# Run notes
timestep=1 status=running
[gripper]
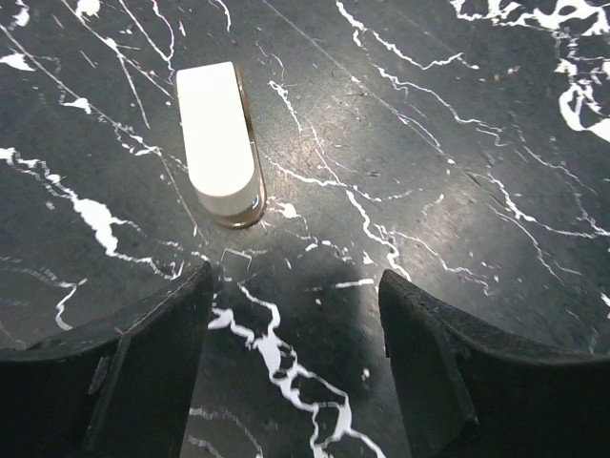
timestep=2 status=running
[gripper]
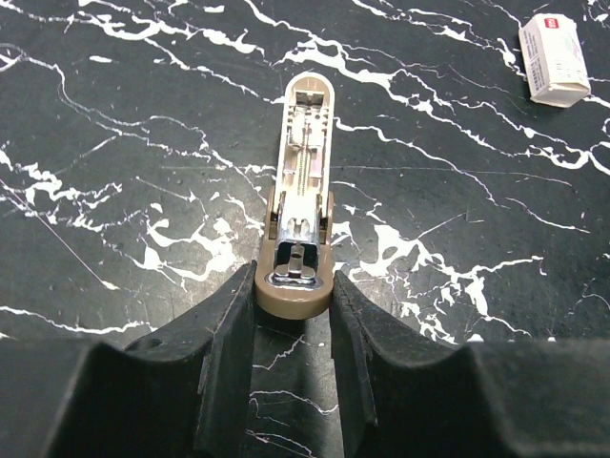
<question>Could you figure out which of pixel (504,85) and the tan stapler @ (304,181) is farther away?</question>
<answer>Pixel (504,85) is farther.</answer>
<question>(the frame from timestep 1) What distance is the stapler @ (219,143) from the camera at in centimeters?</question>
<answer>Around 12.6 cm.</answer>
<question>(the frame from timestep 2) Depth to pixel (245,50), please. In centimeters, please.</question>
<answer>Maybe 20.6 cm.</answer>
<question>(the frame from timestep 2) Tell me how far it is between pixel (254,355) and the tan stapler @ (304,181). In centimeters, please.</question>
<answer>It's about 7.6 cm.</answer>
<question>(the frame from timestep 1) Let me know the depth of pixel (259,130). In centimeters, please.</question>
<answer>I'd estimate 17.1 cm.</answer>
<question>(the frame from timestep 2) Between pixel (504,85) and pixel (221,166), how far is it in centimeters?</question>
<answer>Somewhere around 18.6 cm.</answer>
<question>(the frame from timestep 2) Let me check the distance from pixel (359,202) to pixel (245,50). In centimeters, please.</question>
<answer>Around 10.6 cm, point to point.</answer>
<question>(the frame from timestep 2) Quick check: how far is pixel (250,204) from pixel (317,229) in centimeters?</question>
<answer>Straight line: 4.9 cm.</answer>
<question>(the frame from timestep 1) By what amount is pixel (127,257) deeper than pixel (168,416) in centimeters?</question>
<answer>The gap is 6.5 cm.</answer>
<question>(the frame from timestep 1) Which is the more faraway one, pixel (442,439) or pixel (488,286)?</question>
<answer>The farther one is pixel (488,286).</answer>
